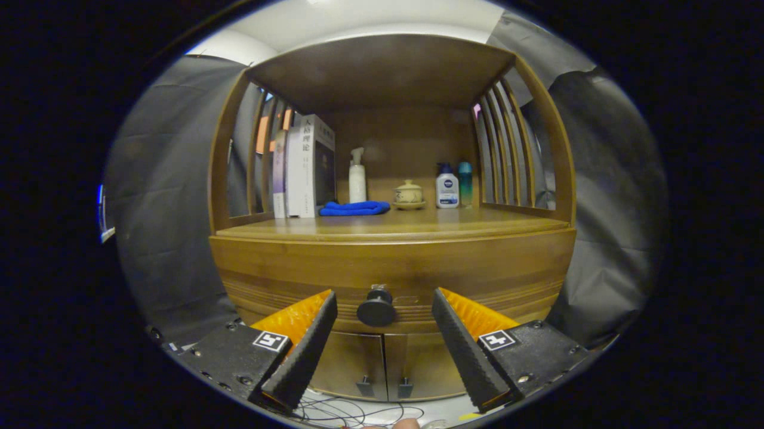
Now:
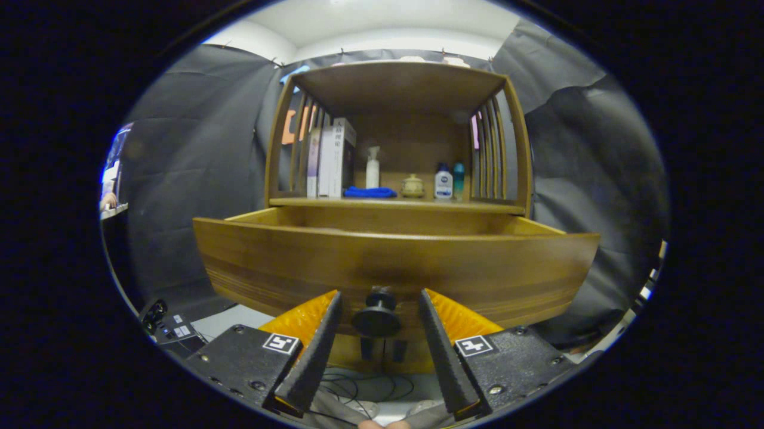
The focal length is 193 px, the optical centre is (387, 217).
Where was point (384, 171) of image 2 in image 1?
[373, 178]
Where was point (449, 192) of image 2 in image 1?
[455, 199]
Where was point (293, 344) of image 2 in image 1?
on the gripper
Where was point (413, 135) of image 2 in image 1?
[404, 131]
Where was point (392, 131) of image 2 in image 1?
[378, 129]
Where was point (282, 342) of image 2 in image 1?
on the gripper
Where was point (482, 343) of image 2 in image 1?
on the gripper
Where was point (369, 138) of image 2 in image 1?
[351, 139]
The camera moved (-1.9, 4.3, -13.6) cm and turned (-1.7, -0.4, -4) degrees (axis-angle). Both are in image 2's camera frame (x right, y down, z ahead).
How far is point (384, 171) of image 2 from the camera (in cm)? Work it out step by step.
In image 1: (373, 178)
Lens distortion: too large to triangulate
Estimated depth ≈ 67.0 cm
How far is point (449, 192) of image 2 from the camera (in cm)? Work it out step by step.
In image 1: (455, 199)
Lens distortion: small
Corrected for the turn = (455, 199) rotated by (1.7, 0.4, 4) degrees = (458, 198)
Shift in x = 458 − 449 = 9 px, too small to triangulate
Estimated depth ≈ 62.2 cm
